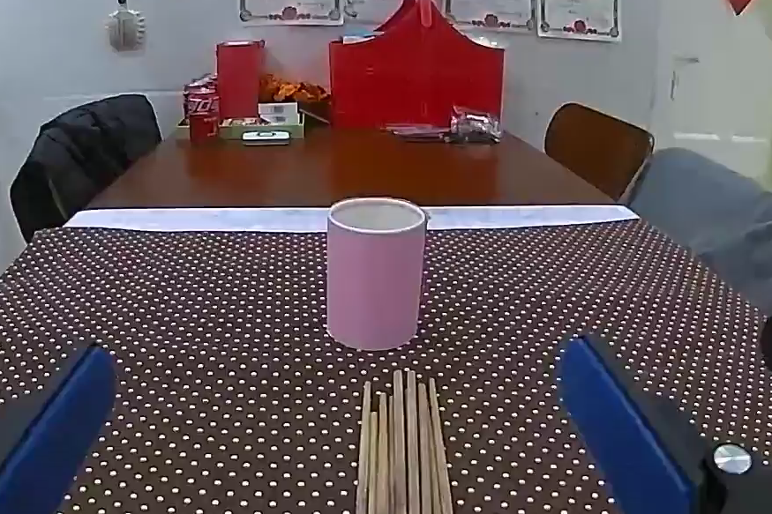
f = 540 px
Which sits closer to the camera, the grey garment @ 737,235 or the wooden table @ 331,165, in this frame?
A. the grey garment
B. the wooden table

A

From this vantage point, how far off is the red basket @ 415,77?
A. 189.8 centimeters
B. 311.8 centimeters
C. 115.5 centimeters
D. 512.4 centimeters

C

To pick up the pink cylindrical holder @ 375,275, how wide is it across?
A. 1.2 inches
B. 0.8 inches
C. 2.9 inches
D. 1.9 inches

C

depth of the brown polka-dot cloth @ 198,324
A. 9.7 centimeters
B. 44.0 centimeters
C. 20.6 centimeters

B

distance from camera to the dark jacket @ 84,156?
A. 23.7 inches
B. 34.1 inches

B

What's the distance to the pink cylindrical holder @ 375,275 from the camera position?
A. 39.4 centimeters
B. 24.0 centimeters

A

